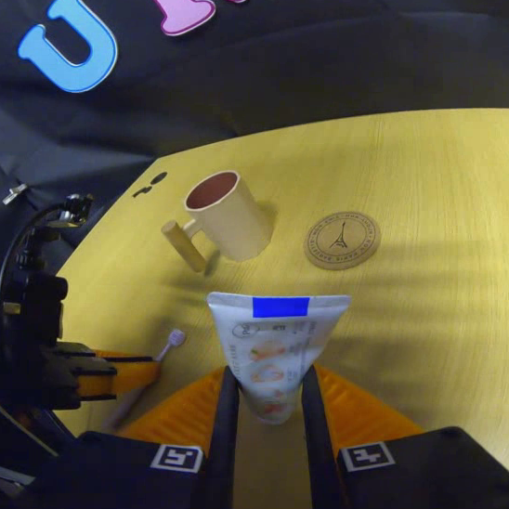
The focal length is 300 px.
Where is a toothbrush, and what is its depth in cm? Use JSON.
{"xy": [173, 342], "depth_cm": 31.7}
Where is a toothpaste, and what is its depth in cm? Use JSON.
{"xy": [277, 345], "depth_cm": 11.6}
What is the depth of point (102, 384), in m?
0.209
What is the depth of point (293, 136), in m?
0.574
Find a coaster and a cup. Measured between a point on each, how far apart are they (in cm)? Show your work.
Coaster: at (342, 240), depth ≈ 32.7 cm
Cup: at (228, 215), depth ≈ 33.4 cm
Offset across the image ≈ 13.2 cm
Depth offset = 33.4 − 32.7 = 0.7 cm
Total distance = √(offset across the image² + depth offset²) = √(13.2² + 0.7²) = 13.2 cm
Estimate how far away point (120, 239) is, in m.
0.589
